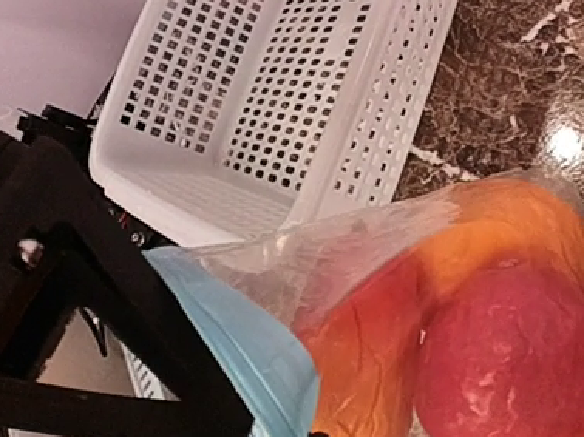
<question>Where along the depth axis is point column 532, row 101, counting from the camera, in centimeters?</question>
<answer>~26.8 centimeters</answer>
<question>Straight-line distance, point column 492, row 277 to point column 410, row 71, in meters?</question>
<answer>~0.154 meters</answer>
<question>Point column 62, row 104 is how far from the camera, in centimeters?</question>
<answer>~69.9 centimeters</answer>
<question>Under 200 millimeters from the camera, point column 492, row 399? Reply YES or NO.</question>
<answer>YES</answer>
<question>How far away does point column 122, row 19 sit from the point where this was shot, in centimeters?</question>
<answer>~64.3 centimeters</answer>
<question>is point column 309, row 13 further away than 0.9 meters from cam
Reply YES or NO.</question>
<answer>NO</answer>
